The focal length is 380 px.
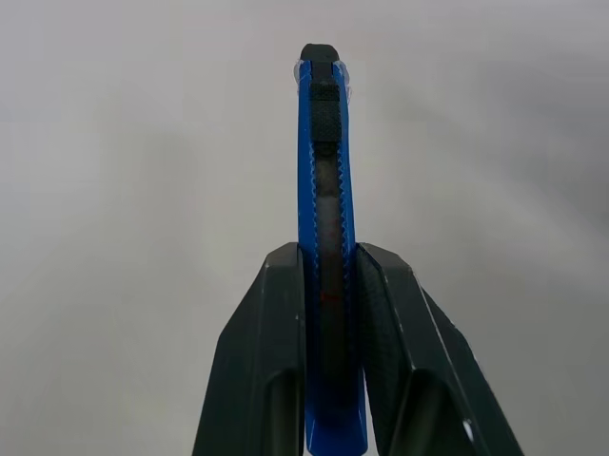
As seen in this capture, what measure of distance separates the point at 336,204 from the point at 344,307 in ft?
0.084

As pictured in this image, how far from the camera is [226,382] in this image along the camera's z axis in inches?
2.28

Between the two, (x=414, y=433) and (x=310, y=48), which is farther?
(x=310, y=48)

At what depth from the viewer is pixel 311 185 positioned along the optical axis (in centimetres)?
9.6

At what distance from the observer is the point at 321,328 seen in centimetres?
8.2

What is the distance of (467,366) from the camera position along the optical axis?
6.0 cm

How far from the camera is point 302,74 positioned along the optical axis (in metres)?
0.113

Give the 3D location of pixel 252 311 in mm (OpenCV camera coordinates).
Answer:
(-9, 15, 67)

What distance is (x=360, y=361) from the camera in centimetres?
8.0

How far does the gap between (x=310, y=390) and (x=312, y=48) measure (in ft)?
0.320

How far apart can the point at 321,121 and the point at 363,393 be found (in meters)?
0.070

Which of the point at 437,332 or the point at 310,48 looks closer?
the point at 437,332

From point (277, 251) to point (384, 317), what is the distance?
0.031 m

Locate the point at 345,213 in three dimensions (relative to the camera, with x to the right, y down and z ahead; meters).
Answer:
(0.010, -0.004, 0.093)

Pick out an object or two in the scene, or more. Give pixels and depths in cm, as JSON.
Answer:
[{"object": "cutter", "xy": [323, 189], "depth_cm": 9.5}]

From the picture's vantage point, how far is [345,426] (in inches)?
3.09

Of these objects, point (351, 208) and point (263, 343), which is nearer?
point (263, 343)

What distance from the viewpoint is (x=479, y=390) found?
57 mm
